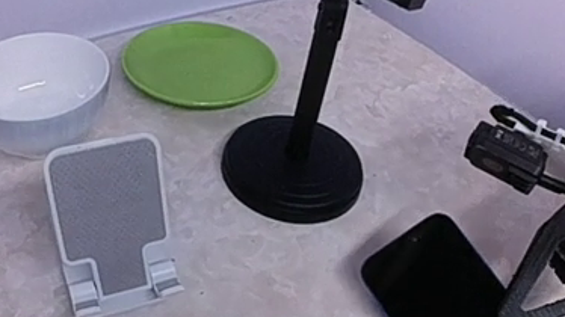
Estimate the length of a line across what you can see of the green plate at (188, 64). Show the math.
Actual size ≈ 14.8 cm
Edge pixels: (123, 65), (277, 65)
Size in pixels = 277 - 123 = 154 px
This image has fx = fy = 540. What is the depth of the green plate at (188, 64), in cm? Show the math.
Distance = focal length × actual size / size in pixels = 540 × 14.8 / 154 = 51.9 cm
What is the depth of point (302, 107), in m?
0.383
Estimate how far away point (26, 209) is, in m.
0.348
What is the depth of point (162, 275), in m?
0.311
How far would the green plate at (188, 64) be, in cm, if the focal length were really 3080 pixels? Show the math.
Distance = focal length × actual size / size in pixels = 3080 × 14.8 / 154 = 296.0 cm
